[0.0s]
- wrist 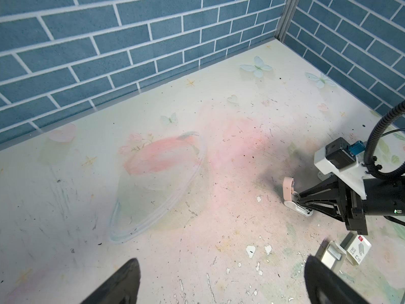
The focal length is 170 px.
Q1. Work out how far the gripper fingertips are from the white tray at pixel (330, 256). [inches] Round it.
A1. 14 inches in a straight line.

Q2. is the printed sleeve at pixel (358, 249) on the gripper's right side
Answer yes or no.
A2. Yes

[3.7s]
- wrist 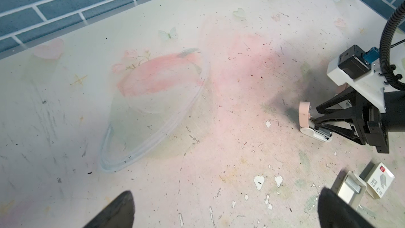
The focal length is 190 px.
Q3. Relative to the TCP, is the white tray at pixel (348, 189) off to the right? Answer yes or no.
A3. Yes

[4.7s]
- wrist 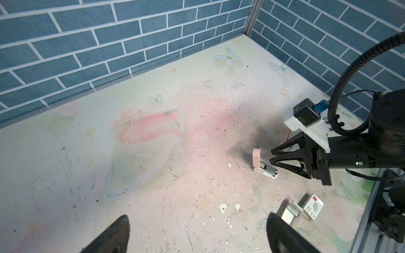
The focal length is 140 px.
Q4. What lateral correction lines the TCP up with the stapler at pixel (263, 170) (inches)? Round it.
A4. Approximately 7 inches right.

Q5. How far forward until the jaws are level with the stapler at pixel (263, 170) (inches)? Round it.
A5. About 8 inches.

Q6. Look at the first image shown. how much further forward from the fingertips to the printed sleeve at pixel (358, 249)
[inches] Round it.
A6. 7 inches from the fingertips.

